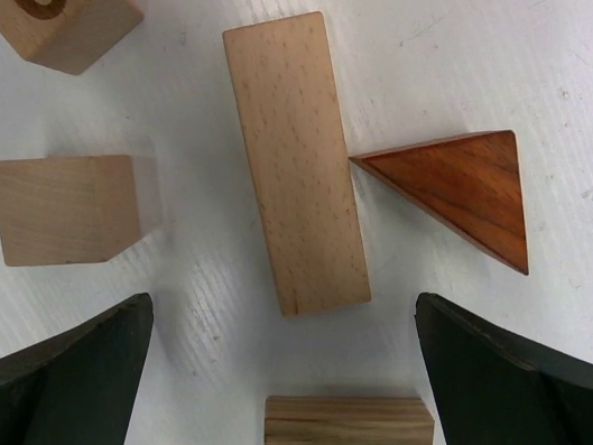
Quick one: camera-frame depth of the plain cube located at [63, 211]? 12.1 cm
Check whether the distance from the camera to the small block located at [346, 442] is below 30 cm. yes
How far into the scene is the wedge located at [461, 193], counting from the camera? 12.3 cm
